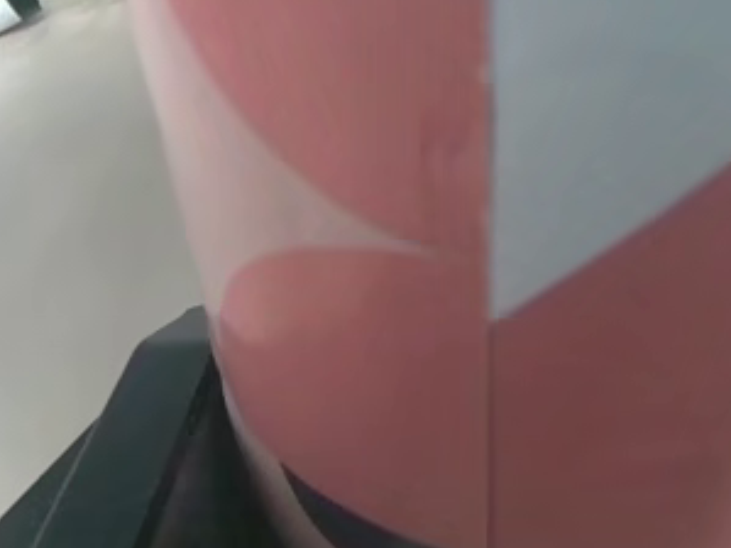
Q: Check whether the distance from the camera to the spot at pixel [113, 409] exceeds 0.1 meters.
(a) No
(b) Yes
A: (a)
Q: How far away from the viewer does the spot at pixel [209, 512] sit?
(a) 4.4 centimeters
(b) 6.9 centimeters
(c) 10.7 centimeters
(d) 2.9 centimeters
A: (b)
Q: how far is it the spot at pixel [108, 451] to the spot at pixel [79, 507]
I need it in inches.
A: 0.2 inches.
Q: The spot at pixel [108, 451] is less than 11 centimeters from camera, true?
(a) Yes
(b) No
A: (a)
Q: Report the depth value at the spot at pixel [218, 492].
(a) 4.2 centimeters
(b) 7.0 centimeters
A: (b)
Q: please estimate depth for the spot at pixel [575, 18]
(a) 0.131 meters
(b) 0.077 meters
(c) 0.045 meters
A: (c)
